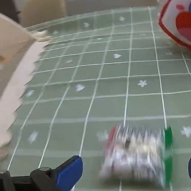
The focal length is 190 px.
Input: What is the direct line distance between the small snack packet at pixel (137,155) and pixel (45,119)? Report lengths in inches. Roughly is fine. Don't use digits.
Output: six inches
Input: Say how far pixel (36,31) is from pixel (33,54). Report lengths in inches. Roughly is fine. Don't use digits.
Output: six inches
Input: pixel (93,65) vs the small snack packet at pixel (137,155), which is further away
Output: pixel (93,65)
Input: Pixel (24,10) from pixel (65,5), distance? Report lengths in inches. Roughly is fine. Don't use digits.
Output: eleven inches
